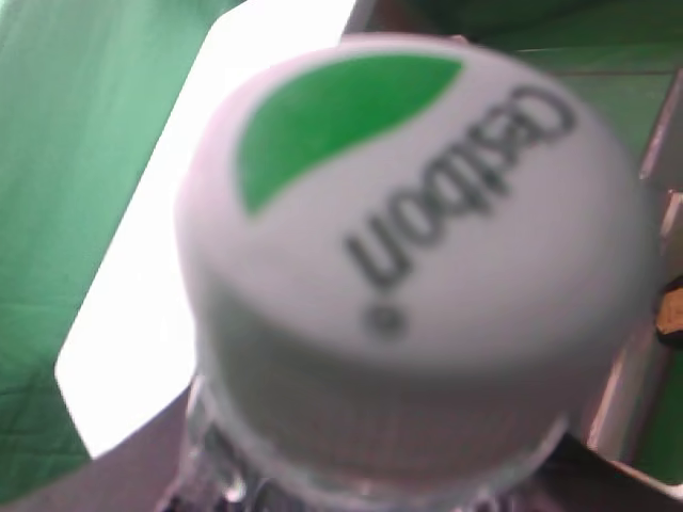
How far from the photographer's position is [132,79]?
0.511m

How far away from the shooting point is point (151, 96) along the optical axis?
20.59 inches

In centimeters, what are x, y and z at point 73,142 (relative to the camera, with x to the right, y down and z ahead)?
(-23.8, -8.6, 47.1)

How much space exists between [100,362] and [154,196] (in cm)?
14.7

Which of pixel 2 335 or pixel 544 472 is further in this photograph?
pixel 2 335

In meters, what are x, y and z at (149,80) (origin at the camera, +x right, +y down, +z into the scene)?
(-0.189, -0.156, 0.522)

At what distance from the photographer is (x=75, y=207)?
47.0 centimetres

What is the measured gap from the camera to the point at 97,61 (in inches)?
19.19

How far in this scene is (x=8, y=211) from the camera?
433 millimetres

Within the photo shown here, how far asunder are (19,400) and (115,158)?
22.4 centimetres

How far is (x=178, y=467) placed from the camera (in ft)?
0.228

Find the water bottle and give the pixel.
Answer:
(411, 256)

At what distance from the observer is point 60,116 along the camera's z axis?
18.27 inches

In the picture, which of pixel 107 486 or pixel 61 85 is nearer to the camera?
pixel 107 486

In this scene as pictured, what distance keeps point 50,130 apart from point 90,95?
0.163ft

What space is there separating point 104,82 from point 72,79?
0.092ft

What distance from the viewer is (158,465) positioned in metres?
0.070

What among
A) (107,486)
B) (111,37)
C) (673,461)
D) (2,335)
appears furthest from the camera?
(111,37)
